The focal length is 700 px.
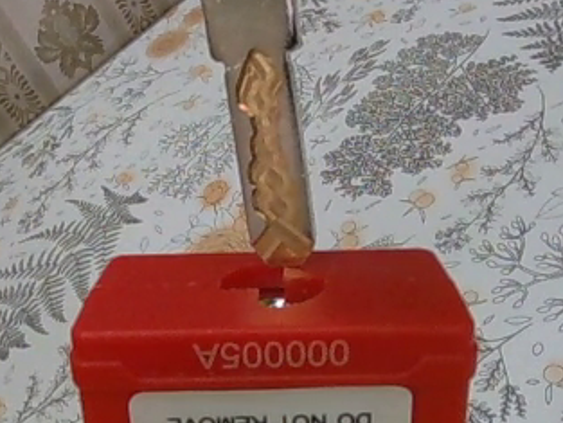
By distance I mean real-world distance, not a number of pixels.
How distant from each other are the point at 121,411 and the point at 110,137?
1.600ft

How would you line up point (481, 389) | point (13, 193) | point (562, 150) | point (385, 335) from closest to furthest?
point (385, 335), point (481, 389), point (562, 150), point (13, 193)

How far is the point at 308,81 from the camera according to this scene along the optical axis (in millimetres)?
500

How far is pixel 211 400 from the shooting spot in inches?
2.62

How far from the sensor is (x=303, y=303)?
0.070 metres

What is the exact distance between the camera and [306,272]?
0.245ft

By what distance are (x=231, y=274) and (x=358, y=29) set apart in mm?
475

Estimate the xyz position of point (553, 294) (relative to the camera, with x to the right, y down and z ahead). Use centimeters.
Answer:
(12.5, 3.8, 32.3)

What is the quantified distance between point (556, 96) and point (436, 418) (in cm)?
38.2

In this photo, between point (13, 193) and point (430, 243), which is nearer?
point (430, 243)

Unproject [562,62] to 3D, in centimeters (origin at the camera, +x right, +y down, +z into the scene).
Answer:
(16.9, -8.9, 42.8)

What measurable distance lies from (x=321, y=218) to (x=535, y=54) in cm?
17.1

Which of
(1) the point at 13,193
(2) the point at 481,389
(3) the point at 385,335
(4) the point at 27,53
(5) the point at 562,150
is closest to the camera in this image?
(3) the point at 385,335

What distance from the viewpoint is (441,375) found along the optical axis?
0.066 meters

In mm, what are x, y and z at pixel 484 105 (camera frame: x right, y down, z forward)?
(121, -63, 424)

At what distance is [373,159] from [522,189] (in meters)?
0.091

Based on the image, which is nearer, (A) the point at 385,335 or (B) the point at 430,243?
(A) the point at 385,335

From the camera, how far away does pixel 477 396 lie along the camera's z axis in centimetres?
30.0

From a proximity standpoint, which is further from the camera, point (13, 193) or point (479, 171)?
point (13, 193)

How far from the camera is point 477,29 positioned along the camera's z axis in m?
0.477

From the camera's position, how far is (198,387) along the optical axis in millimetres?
66

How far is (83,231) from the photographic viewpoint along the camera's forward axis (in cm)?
46.8
